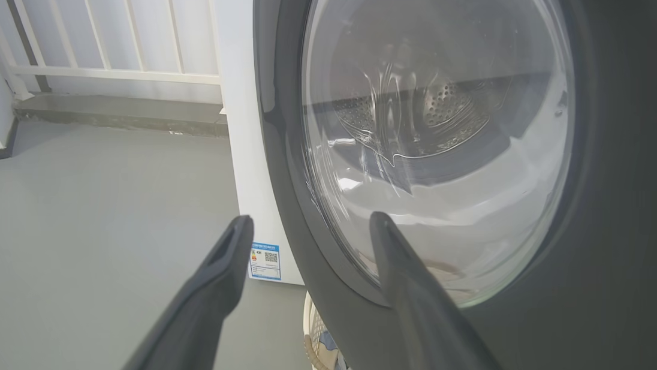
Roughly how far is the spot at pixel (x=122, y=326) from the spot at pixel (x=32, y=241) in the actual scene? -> Around 0.401 metres.
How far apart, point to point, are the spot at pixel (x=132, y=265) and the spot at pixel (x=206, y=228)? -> Around 0.179 metres.
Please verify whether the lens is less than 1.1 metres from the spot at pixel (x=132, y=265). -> Yes.
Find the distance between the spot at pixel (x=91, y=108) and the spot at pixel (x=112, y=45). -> Around 0.308 metres.
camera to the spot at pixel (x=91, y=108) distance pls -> Around 1.205 metres.
